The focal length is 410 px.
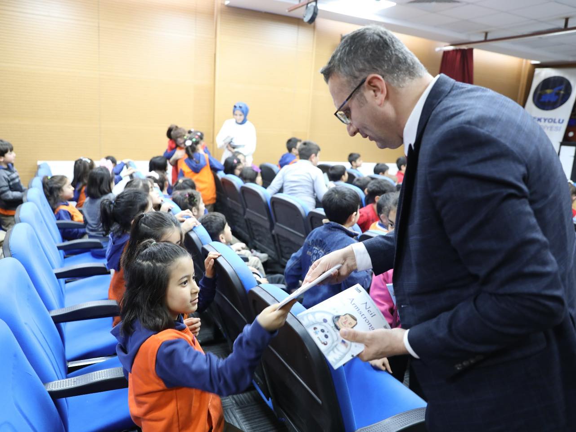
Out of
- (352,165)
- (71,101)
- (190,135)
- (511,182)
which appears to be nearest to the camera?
(511,182)

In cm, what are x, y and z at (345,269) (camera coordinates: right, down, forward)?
(16, 15, 116)

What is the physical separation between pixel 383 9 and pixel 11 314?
703 cm

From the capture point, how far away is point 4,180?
388 cm

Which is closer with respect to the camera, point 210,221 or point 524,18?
point 210,221

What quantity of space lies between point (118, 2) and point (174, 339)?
630cm

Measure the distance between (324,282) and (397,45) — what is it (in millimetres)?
668

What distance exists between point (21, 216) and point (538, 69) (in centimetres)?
1195

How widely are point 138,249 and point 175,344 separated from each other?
0.51m

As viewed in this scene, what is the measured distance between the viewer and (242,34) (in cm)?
679

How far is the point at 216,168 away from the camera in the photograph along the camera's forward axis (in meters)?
4.94

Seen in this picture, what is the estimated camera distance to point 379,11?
685cm

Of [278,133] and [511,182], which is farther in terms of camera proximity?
[278,133]

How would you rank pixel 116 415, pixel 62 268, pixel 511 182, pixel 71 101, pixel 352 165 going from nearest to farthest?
pixel 511 182
pixel 116 415
pixel 62 268
pixel 71 101
pixel 352 165

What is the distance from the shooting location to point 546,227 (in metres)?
0.72

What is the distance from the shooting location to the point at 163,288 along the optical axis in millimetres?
1242

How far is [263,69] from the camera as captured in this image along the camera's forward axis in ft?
23.2

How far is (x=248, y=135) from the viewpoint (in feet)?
20.7

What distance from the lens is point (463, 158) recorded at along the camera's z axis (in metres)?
0.67

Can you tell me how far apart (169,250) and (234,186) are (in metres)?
2.84

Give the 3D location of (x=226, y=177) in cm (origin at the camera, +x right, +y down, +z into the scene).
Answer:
(-66, -42, 433)

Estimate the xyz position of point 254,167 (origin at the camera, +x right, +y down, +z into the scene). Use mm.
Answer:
(-453, -660, 5512)

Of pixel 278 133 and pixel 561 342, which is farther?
pixel 278 133
